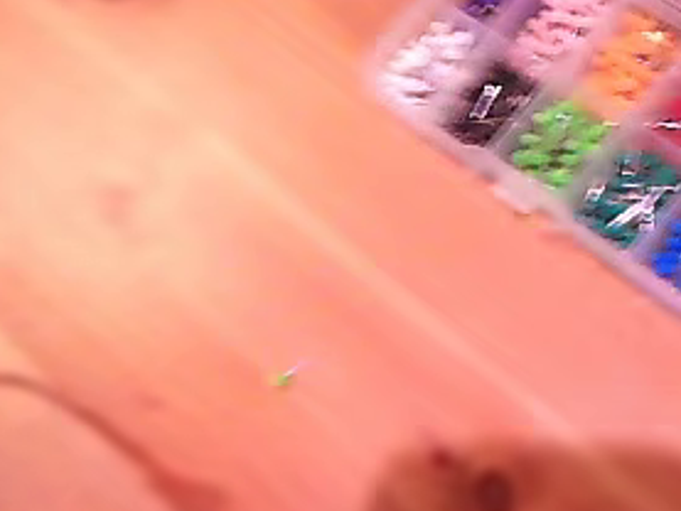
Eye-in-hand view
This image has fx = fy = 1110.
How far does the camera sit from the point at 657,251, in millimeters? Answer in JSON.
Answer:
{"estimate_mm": 291}
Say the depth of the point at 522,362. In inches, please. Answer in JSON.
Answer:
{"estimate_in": 11.9}
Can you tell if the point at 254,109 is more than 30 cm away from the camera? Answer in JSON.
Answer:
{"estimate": true}
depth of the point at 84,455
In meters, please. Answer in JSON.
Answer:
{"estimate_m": 0.334}
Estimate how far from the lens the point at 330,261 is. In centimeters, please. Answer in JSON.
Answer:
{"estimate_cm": 33.2}
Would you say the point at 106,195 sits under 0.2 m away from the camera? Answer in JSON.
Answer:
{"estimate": false}
